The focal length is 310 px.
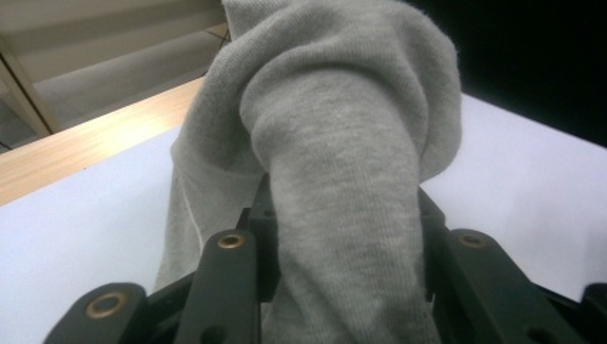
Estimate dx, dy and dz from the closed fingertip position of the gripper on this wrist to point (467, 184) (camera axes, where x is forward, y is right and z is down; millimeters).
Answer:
(180, 145, 4)

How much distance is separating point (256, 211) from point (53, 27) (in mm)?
1385

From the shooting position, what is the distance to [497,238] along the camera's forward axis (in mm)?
252

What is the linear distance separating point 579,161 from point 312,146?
1.267 ft

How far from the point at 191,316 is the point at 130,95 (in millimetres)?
1618

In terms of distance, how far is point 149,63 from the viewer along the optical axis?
1.422m

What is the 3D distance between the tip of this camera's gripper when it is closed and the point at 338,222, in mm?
40

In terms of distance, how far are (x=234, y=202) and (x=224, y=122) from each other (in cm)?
3.9

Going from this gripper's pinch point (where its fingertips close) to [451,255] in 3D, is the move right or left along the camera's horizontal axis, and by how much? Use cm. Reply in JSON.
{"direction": "right", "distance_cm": 2.3}

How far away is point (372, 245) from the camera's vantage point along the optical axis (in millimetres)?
70

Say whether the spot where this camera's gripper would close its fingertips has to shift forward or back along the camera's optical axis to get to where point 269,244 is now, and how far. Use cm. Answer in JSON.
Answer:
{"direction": "back", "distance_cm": 3.4}

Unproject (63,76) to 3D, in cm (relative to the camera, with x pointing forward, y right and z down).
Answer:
(116.6, -90.9, -36.1)

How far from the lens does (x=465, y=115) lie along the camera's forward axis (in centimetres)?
37.6

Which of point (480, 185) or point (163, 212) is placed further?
point (480, 185)

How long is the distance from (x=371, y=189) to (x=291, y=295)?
32 mm

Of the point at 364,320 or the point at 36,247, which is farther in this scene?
the point at 36,247

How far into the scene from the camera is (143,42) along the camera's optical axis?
1307 mm

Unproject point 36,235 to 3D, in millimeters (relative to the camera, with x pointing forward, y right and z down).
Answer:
(224, -194, 46)

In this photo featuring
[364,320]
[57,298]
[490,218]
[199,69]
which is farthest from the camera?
[199,69]

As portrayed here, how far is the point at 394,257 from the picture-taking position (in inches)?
2.74

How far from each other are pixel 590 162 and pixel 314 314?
401 millimetres

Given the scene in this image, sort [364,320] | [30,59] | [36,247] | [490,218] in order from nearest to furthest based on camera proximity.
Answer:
[364,320] < [36,247] < [490,218] < [30,59]

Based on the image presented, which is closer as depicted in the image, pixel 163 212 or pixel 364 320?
pixel 364 320

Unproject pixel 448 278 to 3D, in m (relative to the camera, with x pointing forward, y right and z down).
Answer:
(0.068, 0.032, 0.024)

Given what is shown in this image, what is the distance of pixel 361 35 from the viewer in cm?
8.3

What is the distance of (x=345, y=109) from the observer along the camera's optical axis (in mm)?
81

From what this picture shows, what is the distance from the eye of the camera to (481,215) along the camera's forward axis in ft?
0.878
